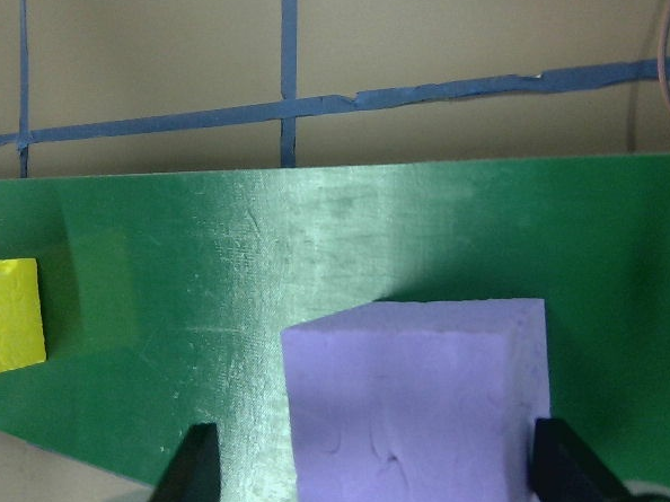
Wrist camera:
Estimate the camera's range to the green belt located at column 309, row 234.
a: 7.9 in
b: 3.7 in
Answer: a
Check whether the distance from the camera to point column 183, row 297 is below 5.6 in.
a: Yes
b: No
Answer: b
Give me the range from the camera to point column 23, row 447.
a: 16.6 in
b: 23.4 in
Answer: a
Please verify whether the lens is less than 20 in from point column 606, row 141.
a: No
b: Yes
Answer: b
Which one is deeper in the image, point column 538, row 408 or point column 581, row 71?
a: point column 538, row 408
b: point column 581, row 71
Answer: b
